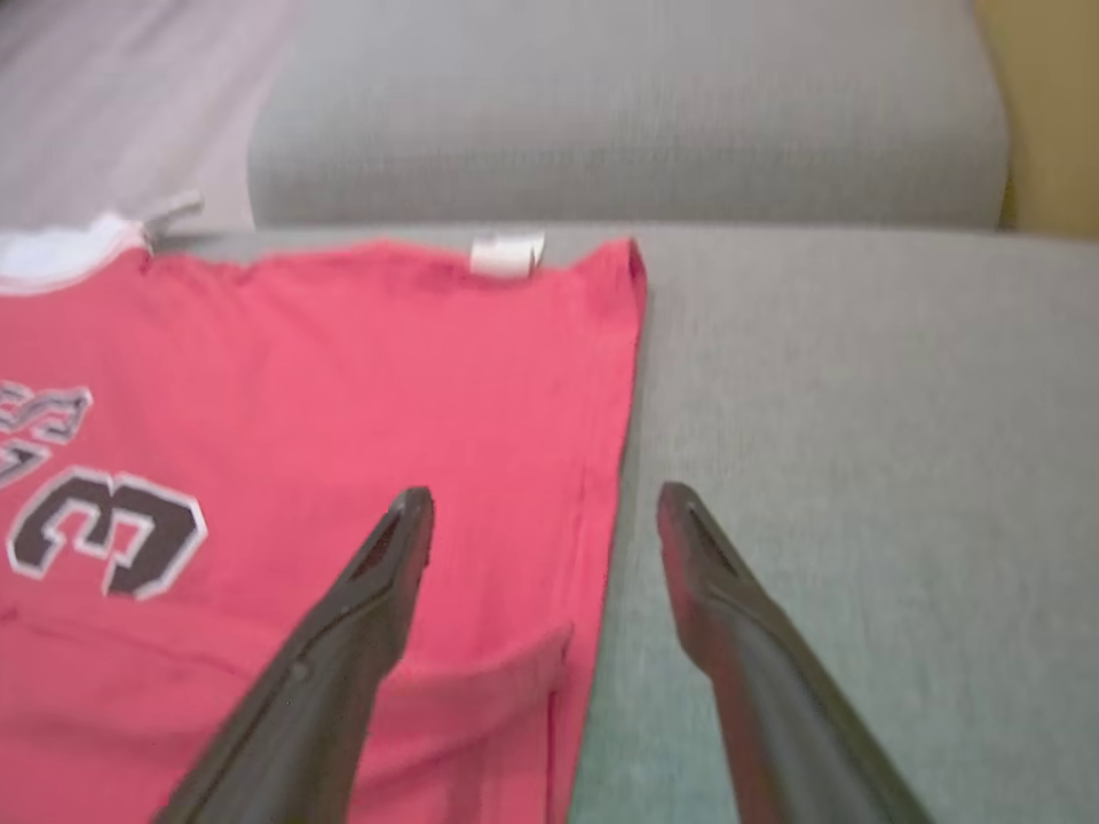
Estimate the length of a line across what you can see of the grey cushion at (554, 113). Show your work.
Real size ≈ 50.8 cm
Edge pixels: (262, 113), (1002, 113)
Size in the image = 1002 - 262 = 740 px
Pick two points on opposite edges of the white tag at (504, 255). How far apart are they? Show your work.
Real size ≈ 3.1 cm
Edge pixels: (471, 255), (542, 255)
Size in the image = 542 - 471 = 71 px
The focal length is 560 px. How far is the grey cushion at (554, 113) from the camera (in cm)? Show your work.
Distance from the camera = focal length * real size / size in the image = 560 * 50.8 / 740 = 38.4 cm
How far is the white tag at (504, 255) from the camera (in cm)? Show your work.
Distance from the camera = focal length * real size / size in the image = 560 * 3.1 / 71 = 24.5 cm
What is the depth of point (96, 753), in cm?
16.1
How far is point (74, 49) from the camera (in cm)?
138.5
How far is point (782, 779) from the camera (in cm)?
6.2
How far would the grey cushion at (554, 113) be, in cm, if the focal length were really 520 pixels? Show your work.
Distance from the camera = focal length * real size / size in the image = 520 * 50.8 / 740 = 35.7 cm
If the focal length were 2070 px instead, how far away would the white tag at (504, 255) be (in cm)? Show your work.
Distance from the camera = focal length * real size / size in the image = 2070 * 3.1 / 71 = 90.4 cm
